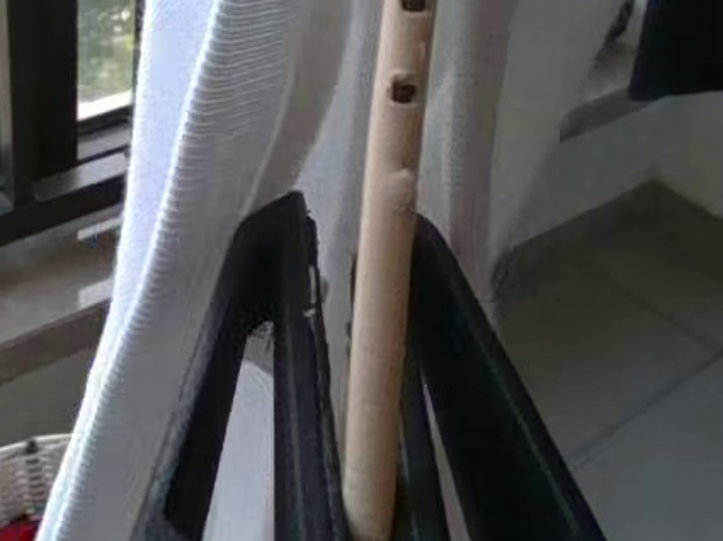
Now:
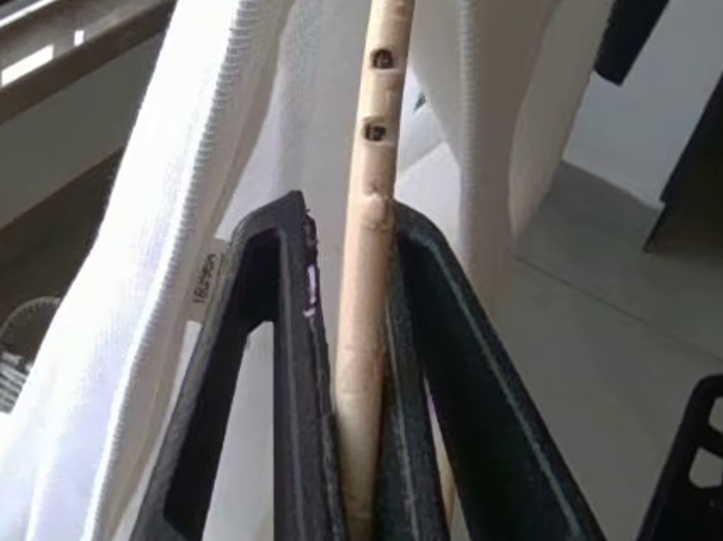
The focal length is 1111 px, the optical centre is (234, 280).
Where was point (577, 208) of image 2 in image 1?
out of view
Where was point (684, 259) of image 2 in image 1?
out of view
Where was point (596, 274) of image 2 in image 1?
out of view
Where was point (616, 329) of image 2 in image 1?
out of view
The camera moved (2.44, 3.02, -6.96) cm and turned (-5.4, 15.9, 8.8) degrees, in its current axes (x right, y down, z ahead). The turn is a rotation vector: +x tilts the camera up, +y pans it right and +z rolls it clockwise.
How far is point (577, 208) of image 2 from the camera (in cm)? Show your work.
Same point in image 1: out of view, so can't triangulate
Estimated depth ≈ 189.1 cm
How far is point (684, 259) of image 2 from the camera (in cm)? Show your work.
Same point in image 1: out of view, so can't triangulate
Estimated depth ≈ 188.3 cm
